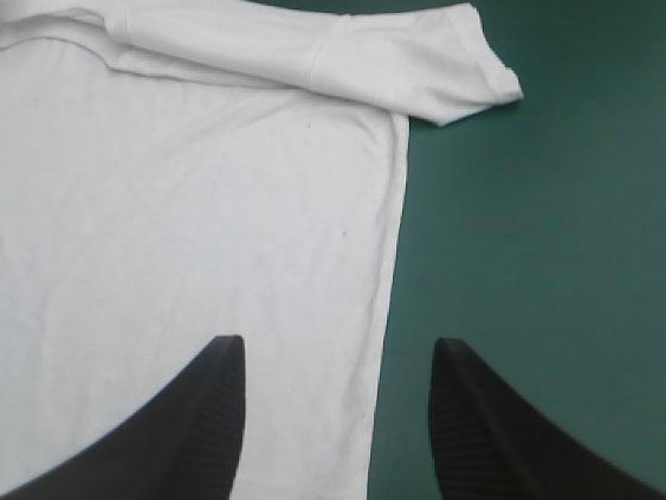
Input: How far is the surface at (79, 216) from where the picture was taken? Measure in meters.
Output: It's about 0.466 m away.
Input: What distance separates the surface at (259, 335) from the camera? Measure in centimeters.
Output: Close to 39.9 cm.
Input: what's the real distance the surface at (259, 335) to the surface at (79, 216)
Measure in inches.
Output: ~7.3 in
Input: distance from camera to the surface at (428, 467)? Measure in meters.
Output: It's roughly 0.370 m from the lens.
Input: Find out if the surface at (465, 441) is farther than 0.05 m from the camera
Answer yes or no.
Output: yes
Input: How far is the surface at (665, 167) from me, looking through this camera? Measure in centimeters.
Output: 44.4 cm, roughly.
